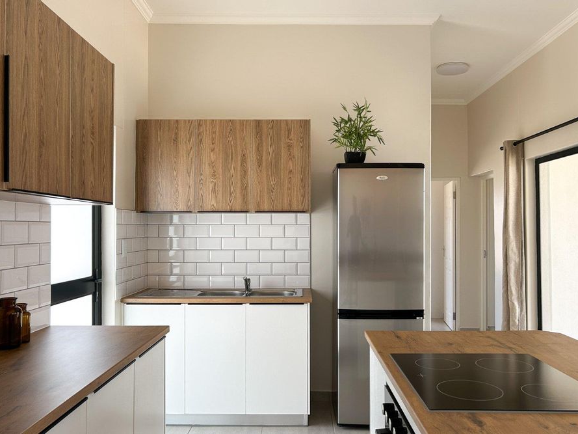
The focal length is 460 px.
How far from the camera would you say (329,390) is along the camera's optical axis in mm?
3764

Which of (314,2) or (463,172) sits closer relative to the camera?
(314,2)

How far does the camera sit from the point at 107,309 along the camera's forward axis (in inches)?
125

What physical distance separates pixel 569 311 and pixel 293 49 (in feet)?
10.9

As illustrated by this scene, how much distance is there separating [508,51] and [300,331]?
3.32m

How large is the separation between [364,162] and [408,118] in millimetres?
724

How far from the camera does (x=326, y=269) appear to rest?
380cm

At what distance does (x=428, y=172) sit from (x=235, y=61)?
1.85 meters

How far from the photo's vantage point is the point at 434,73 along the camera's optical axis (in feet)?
16.2

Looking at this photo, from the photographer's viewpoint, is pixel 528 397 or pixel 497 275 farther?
pixel 497 275

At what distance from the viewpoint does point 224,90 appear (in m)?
3.86

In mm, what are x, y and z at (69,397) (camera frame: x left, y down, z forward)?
(654, 538, 1390)

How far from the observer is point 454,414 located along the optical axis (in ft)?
3.94

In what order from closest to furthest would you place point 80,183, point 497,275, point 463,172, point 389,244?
point 80,183, point 389,244, point 497,275, point 463,172

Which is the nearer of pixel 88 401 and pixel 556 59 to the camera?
pixel 88 401

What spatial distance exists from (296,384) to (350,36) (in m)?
2.79

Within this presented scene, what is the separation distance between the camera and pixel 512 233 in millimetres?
4328

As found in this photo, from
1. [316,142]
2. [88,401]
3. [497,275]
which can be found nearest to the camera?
[88,401]

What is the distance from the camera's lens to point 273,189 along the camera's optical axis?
343 cm

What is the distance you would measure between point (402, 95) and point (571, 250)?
79.8 inches

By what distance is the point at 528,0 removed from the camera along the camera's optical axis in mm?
3382

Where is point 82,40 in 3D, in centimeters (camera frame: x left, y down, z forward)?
(92, -79, 207)

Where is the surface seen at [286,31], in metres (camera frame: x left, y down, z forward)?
(0.02, -1.55, 3.85)
